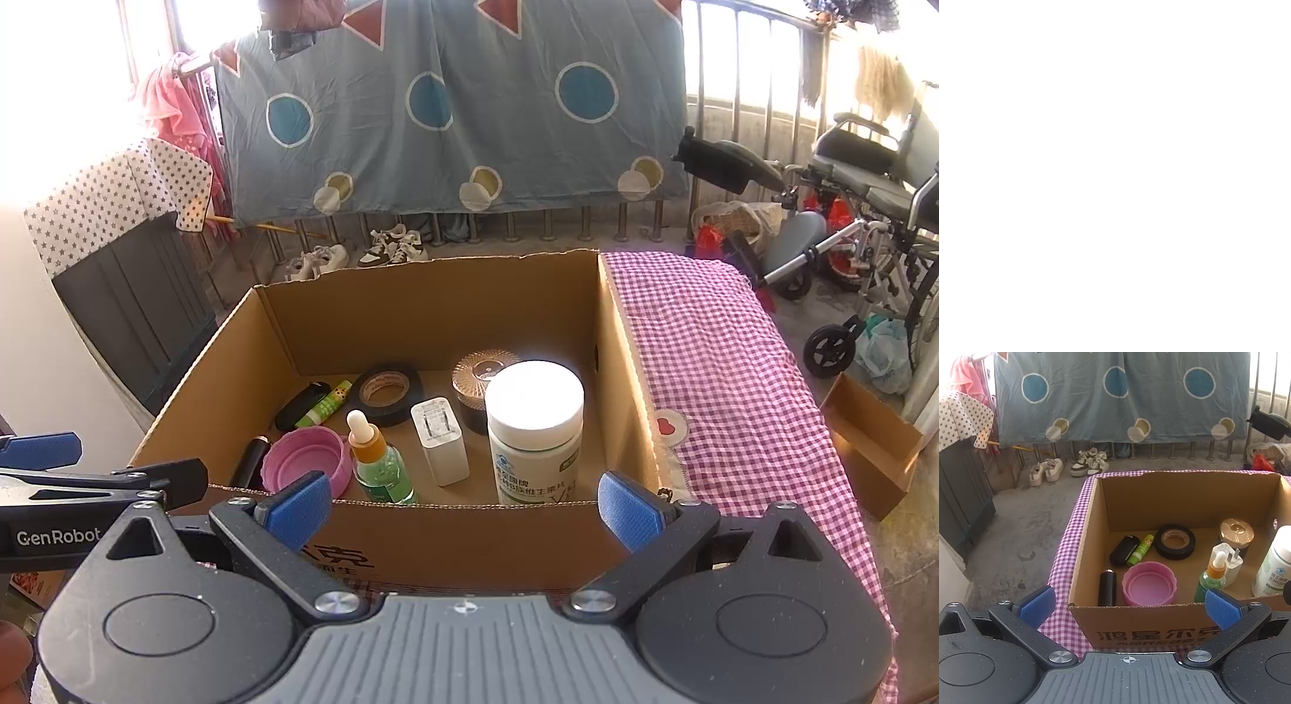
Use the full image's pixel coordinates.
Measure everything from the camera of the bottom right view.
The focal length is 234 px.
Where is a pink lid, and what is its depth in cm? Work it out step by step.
Location: (1149, 583)
Edge pixels: (1121, 583), (1177, 583)
Size in the image = 1177 - 1121 = 56 px
Actual size ≈ 7.4 cm
Depth = focal length × actual size / size in the image = 234 × 7.4 / 56 = 30.9 cm
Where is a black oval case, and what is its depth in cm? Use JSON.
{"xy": [1124, 550], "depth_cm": 36.1}
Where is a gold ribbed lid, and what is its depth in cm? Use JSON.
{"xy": [1236, 531], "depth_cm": 33.3}
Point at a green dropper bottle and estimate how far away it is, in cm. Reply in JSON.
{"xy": [1213, 576], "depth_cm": 25.1}
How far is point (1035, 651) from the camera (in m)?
0.06
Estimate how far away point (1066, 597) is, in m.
0.32
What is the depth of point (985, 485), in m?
1.11
